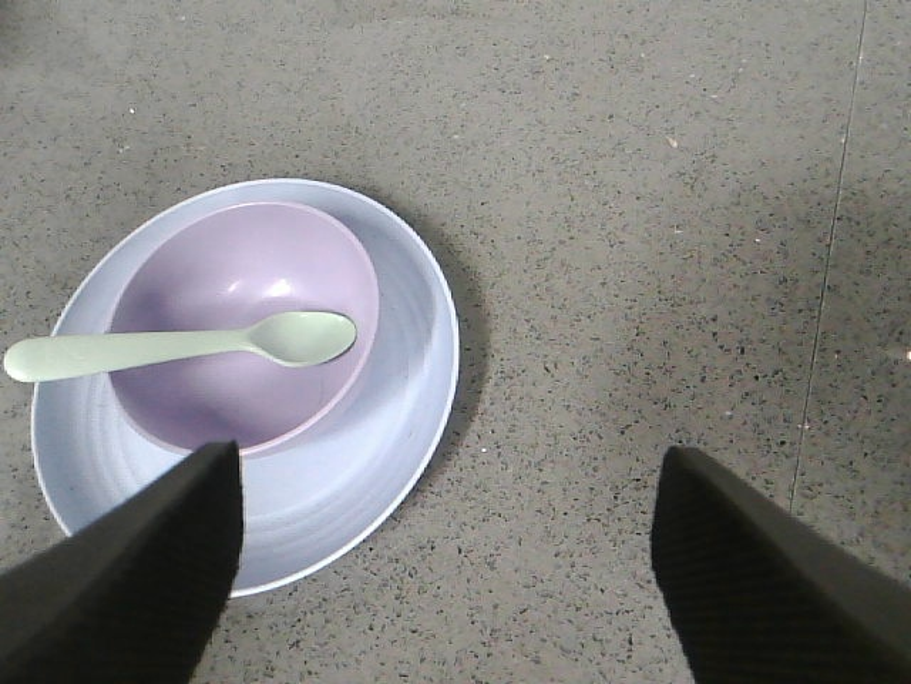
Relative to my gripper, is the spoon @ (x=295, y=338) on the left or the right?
left
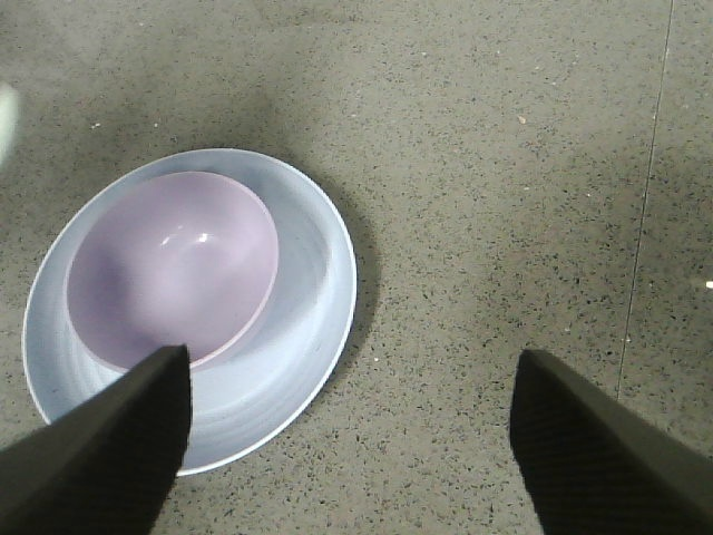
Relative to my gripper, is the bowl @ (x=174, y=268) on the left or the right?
left
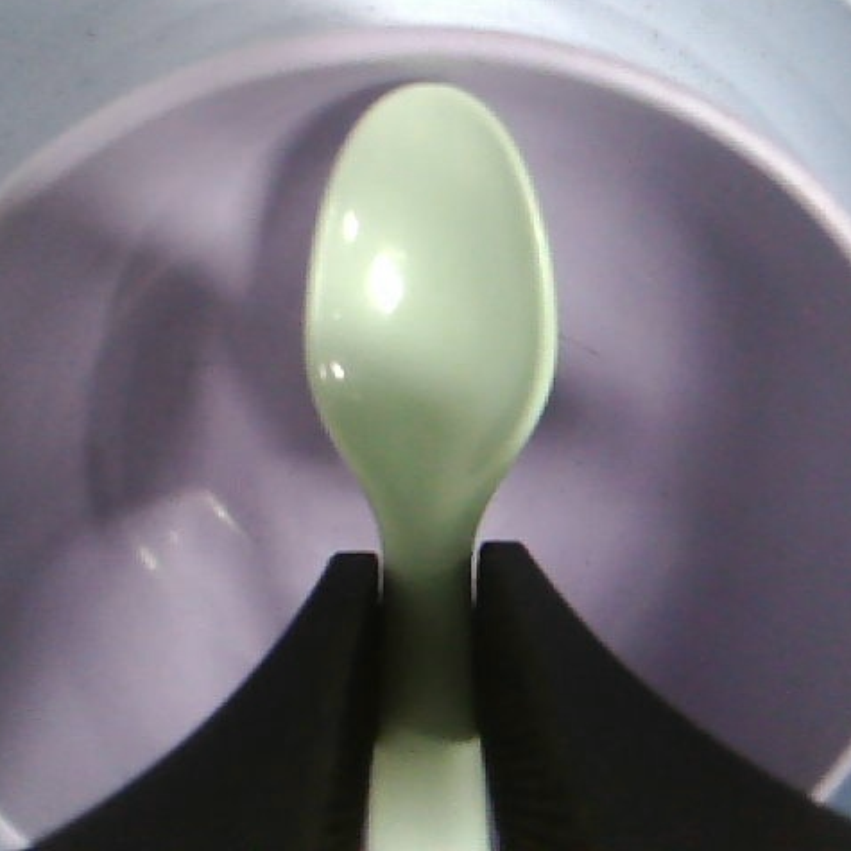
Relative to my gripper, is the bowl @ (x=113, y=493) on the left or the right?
left
